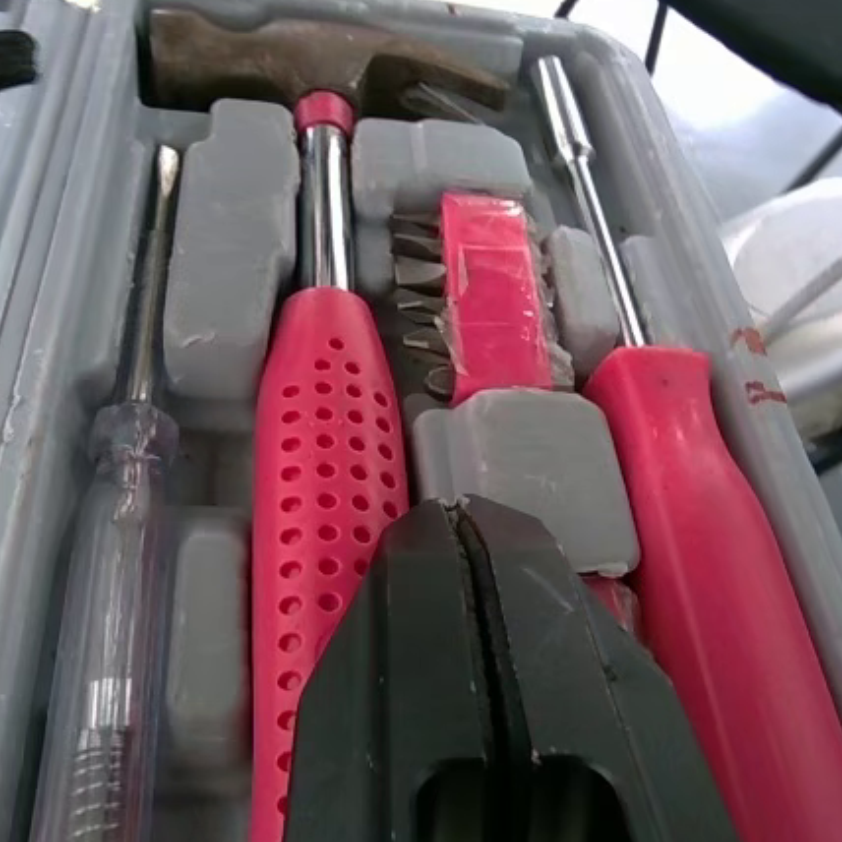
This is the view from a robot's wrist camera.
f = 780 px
The bit holder is roughly 2.5 cm across.
Taking depth into account, the hammer and the bit holder are 6.3 cm apart.
For the bit holder versus the hammer, the deeper object is the hammer.
